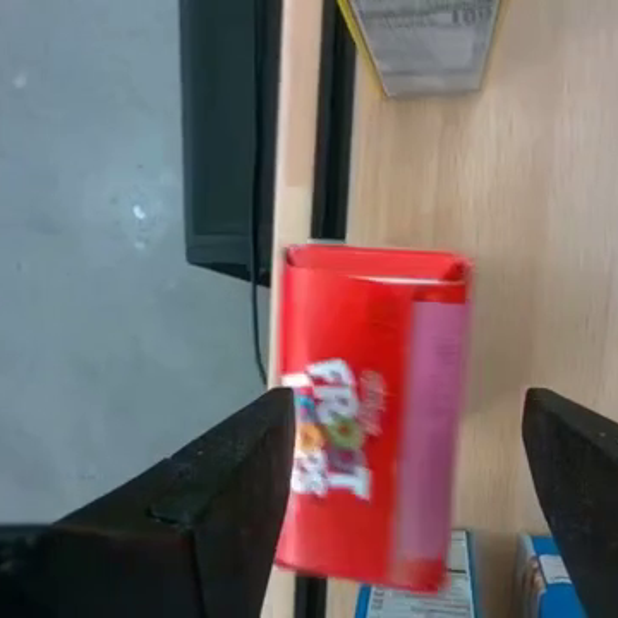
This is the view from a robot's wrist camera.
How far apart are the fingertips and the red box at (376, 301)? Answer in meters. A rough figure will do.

0.02

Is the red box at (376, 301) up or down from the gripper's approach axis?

up

